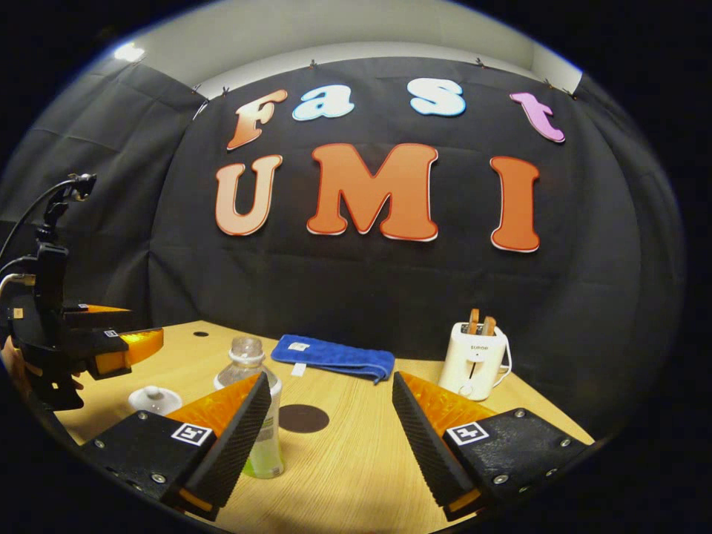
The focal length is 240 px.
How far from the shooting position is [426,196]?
20.78 inches

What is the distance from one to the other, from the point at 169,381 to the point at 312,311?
1.349 ft

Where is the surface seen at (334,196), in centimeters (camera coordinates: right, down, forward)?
(-5.1, -20.2, 57.6)

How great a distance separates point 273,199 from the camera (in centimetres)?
62.3

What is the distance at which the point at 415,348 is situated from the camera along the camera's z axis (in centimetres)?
57.0

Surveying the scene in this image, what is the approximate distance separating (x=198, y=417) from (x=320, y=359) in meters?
0.475

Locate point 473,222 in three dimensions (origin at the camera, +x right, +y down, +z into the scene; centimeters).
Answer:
(28.1, -11.9, 50.7)

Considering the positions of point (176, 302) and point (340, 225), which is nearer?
point (340, 225)

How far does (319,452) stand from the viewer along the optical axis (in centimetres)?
21.8

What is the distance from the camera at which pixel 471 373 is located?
35.3cm

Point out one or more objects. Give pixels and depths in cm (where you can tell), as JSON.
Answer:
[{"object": "lidded teacup", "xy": [155, 399]}, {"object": "bottle", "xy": [250, 363], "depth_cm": 15.3}, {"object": "coaster", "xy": [303, 418], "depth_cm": 29.9}]

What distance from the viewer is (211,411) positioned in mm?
77

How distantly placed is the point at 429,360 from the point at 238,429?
59.8 centimetres

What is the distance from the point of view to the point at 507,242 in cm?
48.4

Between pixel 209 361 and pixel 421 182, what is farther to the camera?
pixel 421 182

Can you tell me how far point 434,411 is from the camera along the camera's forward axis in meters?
0.090
